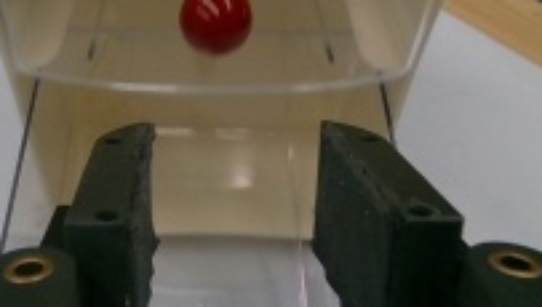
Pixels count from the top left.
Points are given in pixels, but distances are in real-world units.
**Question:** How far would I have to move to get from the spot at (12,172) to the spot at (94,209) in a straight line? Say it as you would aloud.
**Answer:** twenty-three centimetres

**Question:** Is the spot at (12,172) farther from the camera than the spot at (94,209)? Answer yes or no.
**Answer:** yes

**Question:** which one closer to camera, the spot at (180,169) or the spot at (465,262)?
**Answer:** the spot at (465,262)

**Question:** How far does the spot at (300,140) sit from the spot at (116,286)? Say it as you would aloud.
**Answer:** twenty-three centimetres

